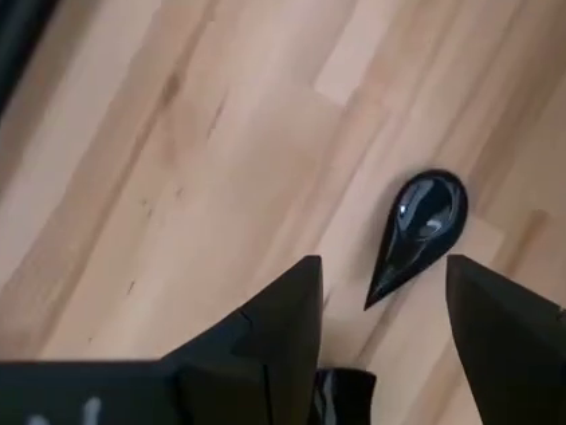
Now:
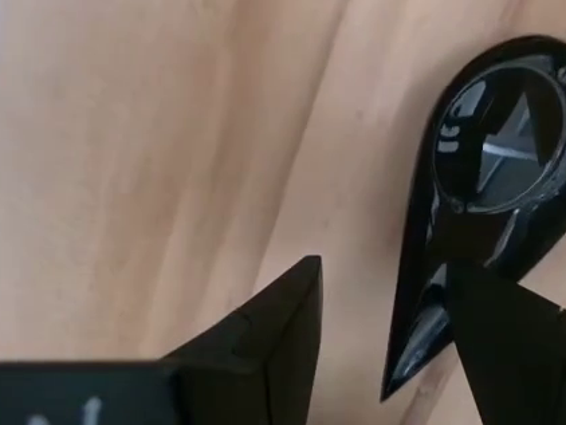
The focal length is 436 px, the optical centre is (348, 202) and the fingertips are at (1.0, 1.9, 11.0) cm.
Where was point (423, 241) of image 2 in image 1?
[392, 246]
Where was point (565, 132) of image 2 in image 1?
[452, 209]
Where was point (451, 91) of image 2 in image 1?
[406, 186]
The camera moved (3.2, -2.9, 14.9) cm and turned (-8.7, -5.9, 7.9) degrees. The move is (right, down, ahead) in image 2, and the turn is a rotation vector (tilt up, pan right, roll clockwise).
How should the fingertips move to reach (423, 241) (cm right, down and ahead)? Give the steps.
Match in image 1: (392, 246)
Lens distortion: small
Corrected for the turn = (392, 246) rotated by (8.7, 5.9, -7.9) degrees = (439, 170)
Disparity in y = 170 − 241 = -71 px
Pixels from centre = 170 − 202 = -32 px
Depth = (focal length × move down − pixels from centre × move ahead) ÷ disparity = (436 × (-2.9) − (-32) × 14.9) ÷ (-71) = (-1264.4 − (-476.8)) ÷ (-71) = -787.6 ÷ (-71) = 11.1 cm
Right of the camera = (x − centre x) × depth ÷ focal length = (423 − 348) × 11.1 ÷ 436 = 1.9 cm
Down from the camera = (y − centre y) × depth ÷ focal length = (241 − 202) × 11.1 ÷ 436 = 1.0 cm
Offset = (right, down, depth) − fingertips = (1.9, 1.0, 11.1) − (1.0, 1.9, 11.0) = (0.9, -0.9, 0.1) cm
Between the fingers? yes
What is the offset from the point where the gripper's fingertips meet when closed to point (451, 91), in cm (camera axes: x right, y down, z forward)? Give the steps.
Match in image 1: (406, 186)
Lens distortion: small
Corrected for the turn = (406, 186) rotated by (8.7, 5.9, -7.9) degrees = (446, 107)
Disparity in y = 107 − 91 = 16 px
Pixels from centre = 107 − 202 = -95 px
Depth = (focal length × move down − pixels from centre × move ahead) ÷ disparity = (436 × (-2.9) − (-95) × 14.9) ÷ 16 = (-1264.4 − (-1415.5)) ÷ 16 = 151.1 ÷ 16 = 9.4 cm
Right of the camera = (x − centre x) × depth ÷ focal length = (451 − 348) × 9.4 ÷ 436 = 2.2 cm
Down from the camera = (y − centre y) × depth ÷ focal length = (91 − 202) × 9.4 ÷ 436 = -2.4 cm
Offset = (right, down, depth) − fingertips = (2.2, -2.4, 9.4) − (1.0, 1.9, 11.0) = (1.2, -4.3, -1.6) cm
Between the fingers? no
